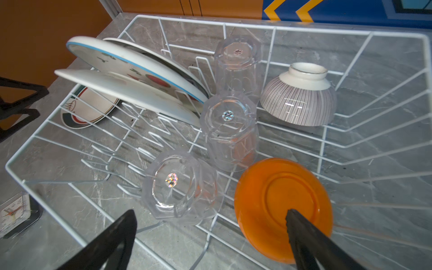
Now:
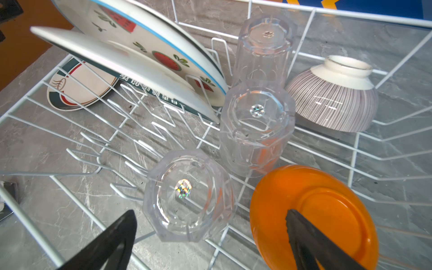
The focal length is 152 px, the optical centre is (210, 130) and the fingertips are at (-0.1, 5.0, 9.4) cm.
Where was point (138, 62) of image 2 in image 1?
[133, 87]
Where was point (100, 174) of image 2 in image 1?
[109, 181]
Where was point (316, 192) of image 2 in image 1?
[279, 176]
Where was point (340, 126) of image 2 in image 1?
[305, 122]
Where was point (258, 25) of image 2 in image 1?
[230, 44]
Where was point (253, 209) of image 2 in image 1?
[236, 197]
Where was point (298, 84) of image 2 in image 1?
[269, 89]
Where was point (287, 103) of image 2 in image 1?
[251, 108]
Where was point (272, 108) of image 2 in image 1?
[239, 112]
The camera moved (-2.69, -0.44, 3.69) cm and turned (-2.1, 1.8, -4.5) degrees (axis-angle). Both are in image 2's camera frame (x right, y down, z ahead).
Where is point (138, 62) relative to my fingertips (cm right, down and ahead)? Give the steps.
Match in image 1: (133, 87)
Lens distortion: small
With the camera's turn undone = (133, 87) rotated by (2.1, -1.8, 4.5) degrees = (130, 74)
Shift in y = 74 - 62 = 12 px
Pixels from centre = 74 - 130 = -56 px
Depth = (focal length · move down - pixels from centre · move ahead) / shift = (152 · (-0.44) - (-56) · 3.69) / 12 = (-66.88 - (-206.64)) / 12 = 139.76 / 12 = 11.6 cm
Right of the camera ≈ -5.6 cm
Down from the camera ≈ -4.9 cm
Offset = (right, down, depth) - fingertips = (-5.6, -4.9, 11.6) - (-0.1, 5.0, 9.4) = (-5.5, -9.9, 2.2) cm
Between the fingers? no
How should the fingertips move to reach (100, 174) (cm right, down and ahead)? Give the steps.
Match in image 1: (109, 181)
Lens distortion: small
With the camera's turn undone = (109, 181) rotated by (2.1, -1.8, 4.5) degrees = (100, 168)
Shift in y = 168 - 174 = -6 px, too small to triangulate
Estimated depth ≈ 26.0 cm
Right of the camera ≈ -18.8 cm
Down from the camera ≈ 7.1 cm
Offset = (right, down, depth) - fingertips = (-18.8, 7.1, 26.0) - (-0.1, 5.0, 9.4) = (-18.7, 2.1, 16.6) cm
Between the fingers? no
